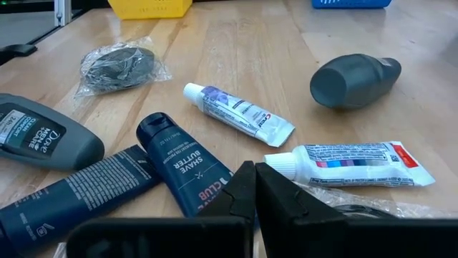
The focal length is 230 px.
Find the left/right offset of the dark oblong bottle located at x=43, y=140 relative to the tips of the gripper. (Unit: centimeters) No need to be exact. left: 14cm
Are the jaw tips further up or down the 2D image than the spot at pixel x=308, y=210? up
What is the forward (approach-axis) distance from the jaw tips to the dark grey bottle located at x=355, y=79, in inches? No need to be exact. 3in
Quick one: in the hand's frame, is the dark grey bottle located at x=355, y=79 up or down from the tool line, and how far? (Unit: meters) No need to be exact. up: 0.03m
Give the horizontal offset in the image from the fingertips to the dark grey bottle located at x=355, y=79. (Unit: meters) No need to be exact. right: 0.08m
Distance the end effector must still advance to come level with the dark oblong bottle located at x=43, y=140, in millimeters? 53mm
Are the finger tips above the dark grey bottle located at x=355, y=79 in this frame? no
